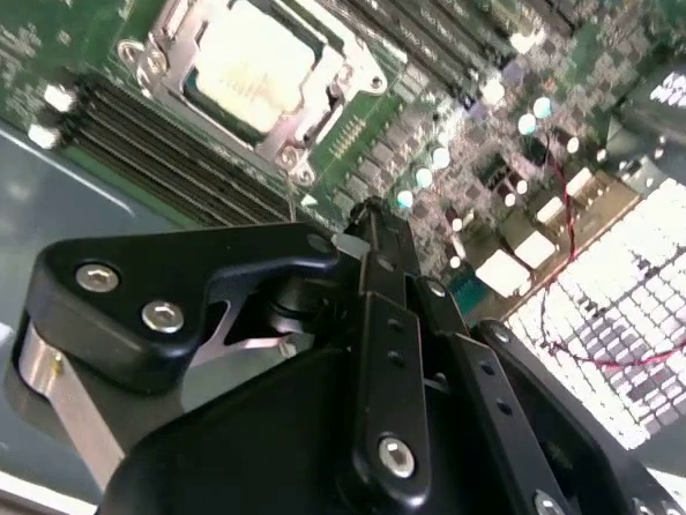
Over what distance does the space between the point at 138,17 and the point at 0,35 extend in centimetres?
6.2

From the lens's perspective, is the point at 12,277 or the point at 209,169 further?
the point at 209,169

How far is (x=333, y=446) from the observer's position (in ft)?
0.230

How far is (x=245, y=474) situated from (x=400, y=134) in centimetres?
17.9

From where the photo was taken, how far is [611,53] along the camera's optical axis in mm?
201

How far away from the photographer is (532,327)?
0.689 ft

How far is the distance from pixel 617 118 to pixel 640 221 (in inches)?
2.21

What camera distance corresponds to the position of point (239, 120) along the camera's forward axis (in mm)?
212

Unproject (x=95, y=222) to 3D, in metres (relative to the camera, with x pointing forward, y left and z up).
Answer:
(0.211, 0.114, 0.016)

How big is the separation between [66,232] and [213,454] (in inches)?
6.81

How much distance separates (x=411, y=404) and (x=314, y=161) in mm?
169

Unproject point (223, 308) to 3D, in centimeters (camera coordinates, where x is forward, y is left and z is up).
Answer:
(9.9, 2.6, -1.1)

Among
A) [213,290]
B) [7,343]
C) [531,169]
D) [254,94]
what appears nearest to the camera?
[213,290]

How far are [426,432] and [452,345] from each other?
0.031m

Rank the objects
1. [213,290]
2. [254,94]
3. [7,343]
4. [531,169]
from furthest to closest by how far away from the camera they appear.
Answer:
[531,169] > [254,94] > [7,343] > [213,290]

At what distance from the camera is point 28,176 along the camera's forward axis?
20.5cm

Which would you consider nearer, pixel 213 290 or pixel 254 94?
pixel 213 290

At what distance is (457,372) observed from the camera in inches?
3.67

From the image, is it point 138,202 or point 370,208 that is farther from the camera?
point 138,202

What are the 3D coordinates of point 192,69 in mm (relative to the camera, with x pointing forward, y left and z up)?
(200, 66, 82)

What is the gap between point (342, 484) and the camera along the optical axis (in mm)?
63

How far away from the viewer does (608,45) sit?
0.199m

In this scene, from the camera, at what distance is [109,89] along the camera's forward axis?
0.207 metres
